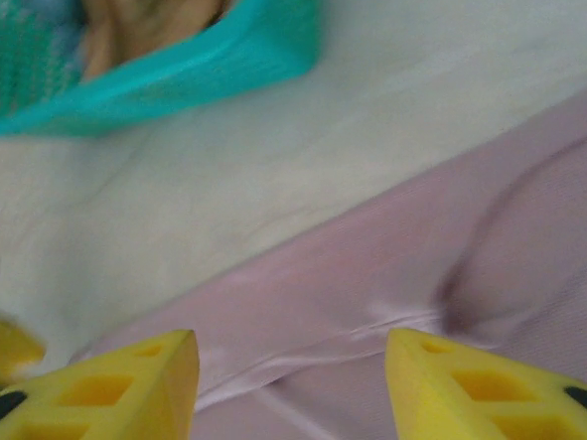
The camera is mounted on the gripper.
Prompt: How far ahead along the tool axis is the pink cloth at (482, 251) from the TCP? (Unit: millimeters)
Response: approx. 93mm

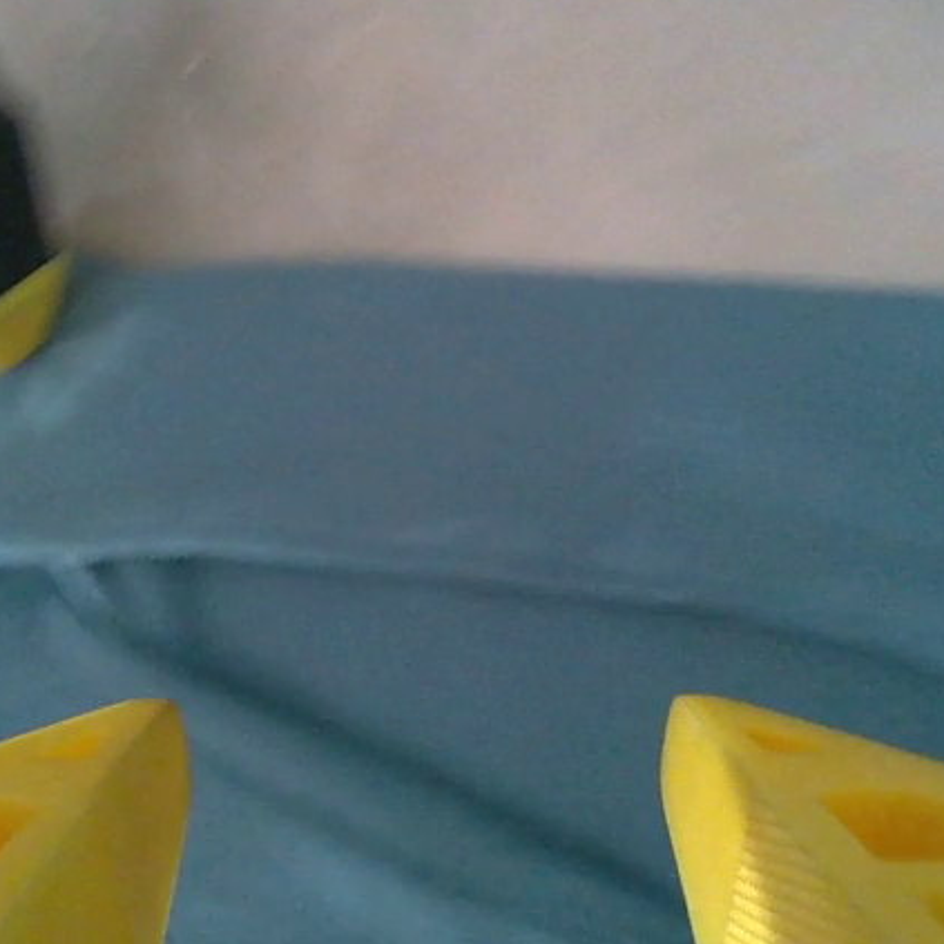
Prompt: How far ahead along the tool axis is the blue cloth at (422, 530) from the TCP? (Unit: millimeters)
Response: approx. 100mm

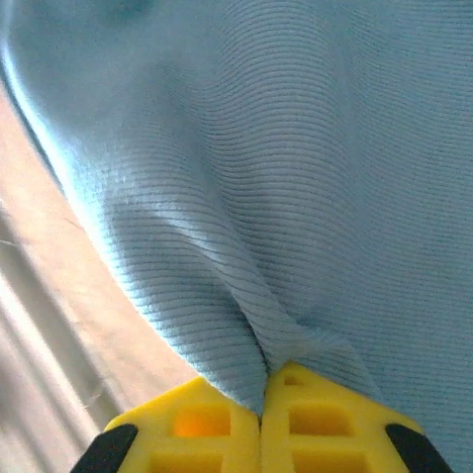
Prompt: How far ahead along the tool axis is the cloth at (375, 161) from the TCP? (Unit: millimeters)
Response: approx. 54mm

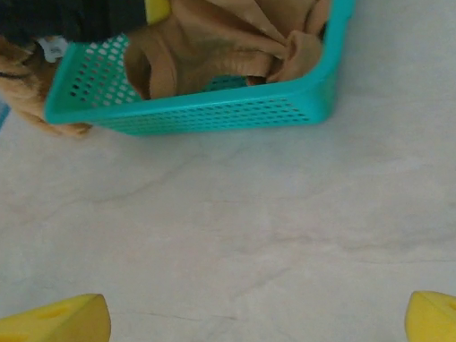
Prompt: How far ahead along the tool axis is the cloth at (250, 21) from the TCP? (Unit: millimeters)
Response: approx. 304mm

